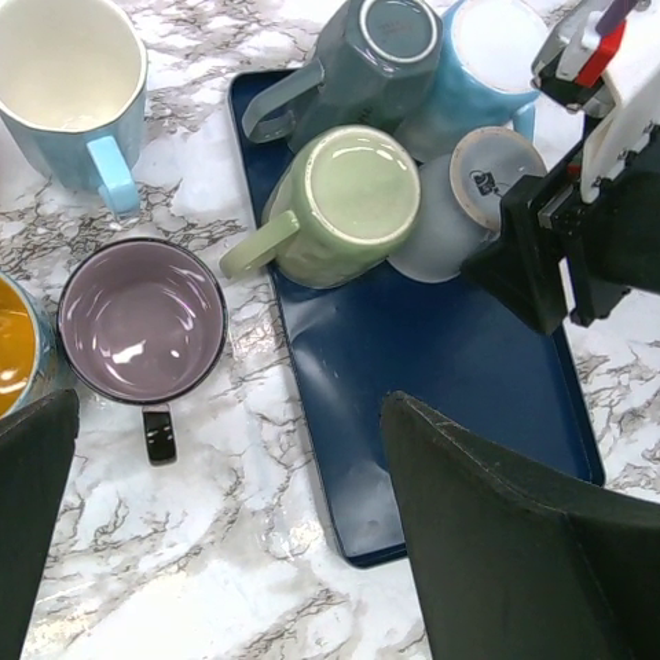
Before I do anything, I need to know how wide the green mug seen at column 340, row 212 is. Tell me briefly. Roughly 3.1 inches.
